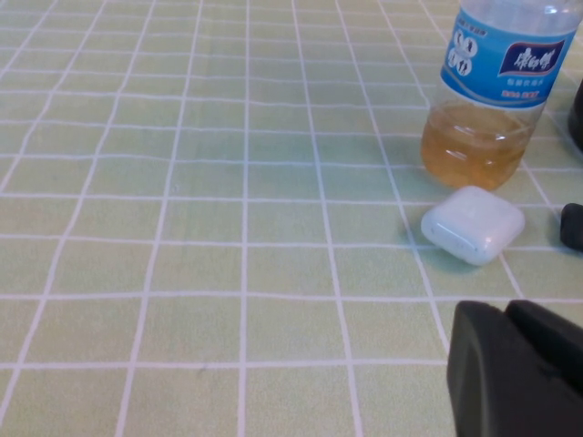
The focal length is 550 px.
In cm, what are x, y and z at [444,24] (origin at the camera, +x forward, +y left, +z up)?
(55.7, -15.7, 20.3)

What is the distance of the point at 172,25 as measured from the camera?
1.671 ft

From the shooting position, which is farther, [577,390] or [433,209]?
[433,209]

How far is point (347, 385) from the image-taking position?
0.789ft

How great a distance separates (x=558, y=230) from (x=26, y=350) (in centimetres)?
29.0

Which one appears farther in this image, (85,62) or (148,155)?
(85,62)

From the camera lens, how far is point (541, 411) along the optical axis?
0.229ft

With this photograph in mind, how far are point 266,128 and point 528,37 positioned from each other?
0.177 m

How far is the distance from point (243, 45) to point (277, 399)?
34.8 centimetres

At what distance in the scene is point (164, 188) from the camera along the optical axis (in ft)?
1.086

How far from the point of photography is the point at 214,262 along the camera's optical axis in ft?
0.948

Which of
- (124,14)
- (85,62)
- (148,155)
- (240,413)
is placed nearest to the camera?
(240,413)

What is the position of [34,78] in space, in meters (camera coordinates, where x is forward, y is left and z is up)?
(0.420, 0.192, 0.112)

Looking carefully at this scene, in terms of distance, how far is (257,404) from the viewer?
231 millimetres

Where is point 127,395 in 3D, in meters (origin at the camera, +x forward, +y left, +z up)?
(0.231, 0.067, -0.071)

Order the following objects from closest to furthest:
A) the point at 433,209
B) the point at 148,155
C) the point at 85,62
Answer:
the point at 433,209, the point at 148,155, the point at 85,62

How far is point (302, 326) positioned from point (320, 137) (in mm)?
165

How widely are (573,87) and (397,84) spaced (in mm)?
152

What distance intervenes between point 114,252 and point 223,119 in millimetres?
145

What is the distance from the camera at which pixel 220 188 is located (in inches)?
13.20

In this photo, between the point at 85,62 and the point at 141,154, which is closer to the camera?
the point at 141,154

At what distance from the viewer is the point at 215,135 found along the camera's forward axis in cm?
37.8

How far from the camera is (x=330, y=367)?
0.809 feet
